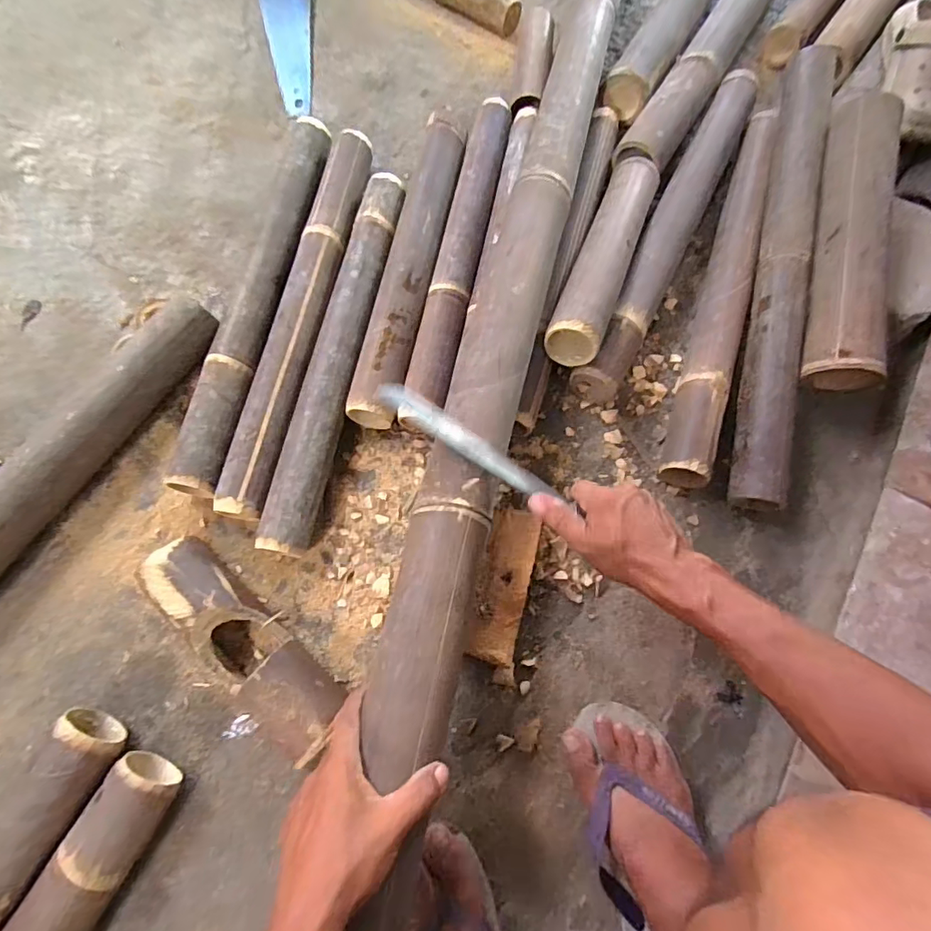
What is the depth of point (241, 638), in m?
0.53
